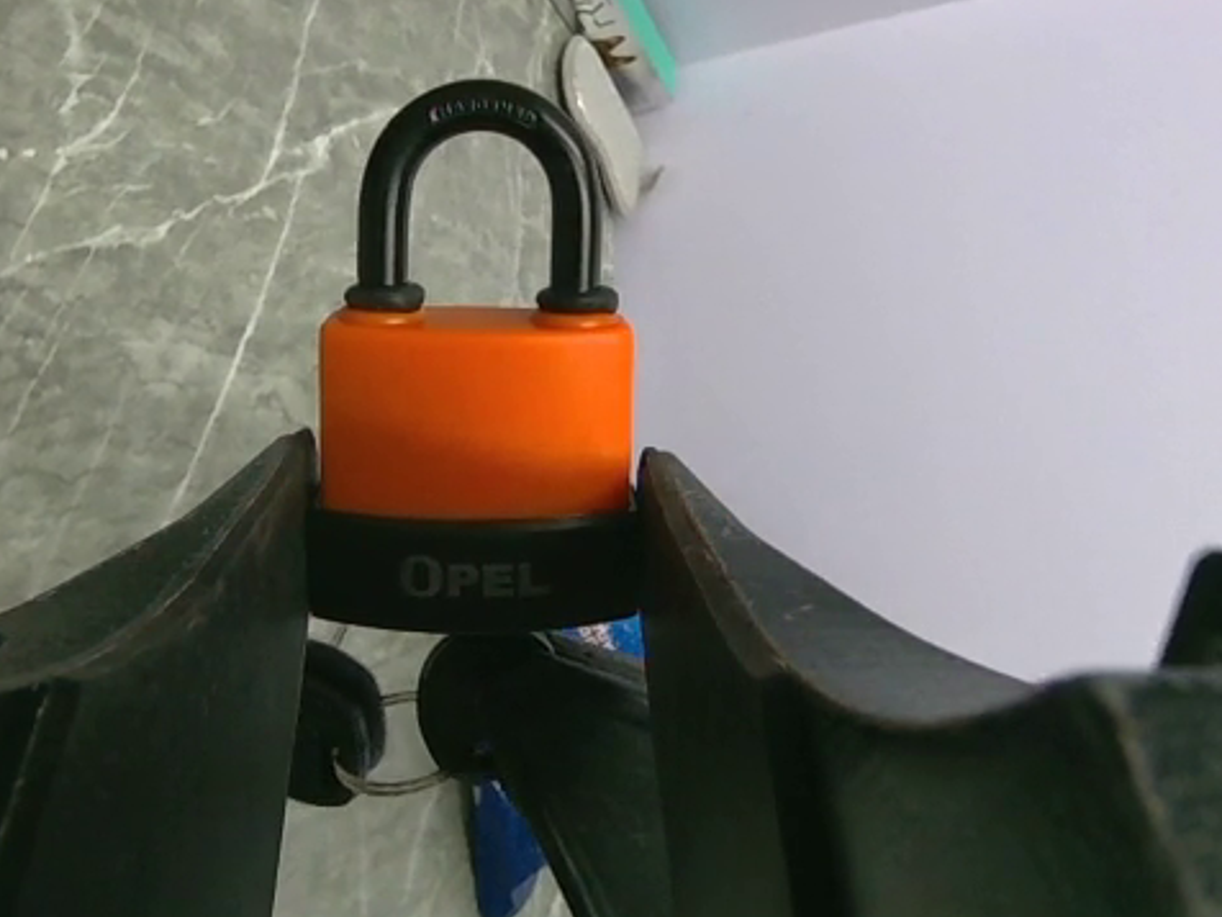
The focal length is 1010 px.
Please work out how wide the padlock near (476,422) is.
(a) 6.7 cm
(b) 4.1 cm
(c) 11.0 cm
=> (b)
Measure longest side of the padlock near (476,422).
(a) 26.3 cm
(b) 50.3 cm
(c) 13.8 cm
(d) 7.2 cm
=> (d)
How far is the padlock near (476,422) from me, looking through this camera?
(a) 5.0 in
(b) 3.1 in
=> (a)
